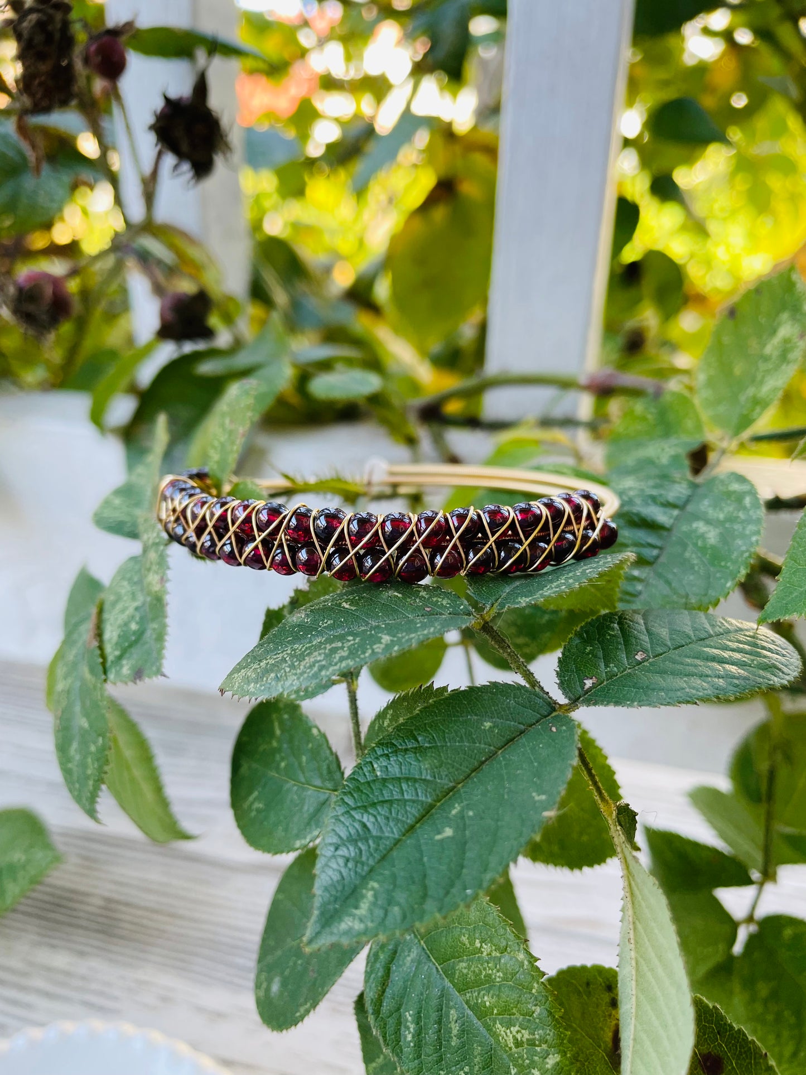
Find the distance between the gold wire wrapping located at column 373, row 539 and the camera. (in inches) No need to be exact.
Looks like 6 in.
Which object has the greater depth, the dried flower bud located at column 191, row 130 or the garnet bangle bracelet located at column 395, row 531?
My answer is the dried flower bud.
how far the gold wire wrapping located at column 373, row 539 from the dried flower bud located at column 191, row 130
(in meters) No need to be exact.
About 0.12 m, straight-line.
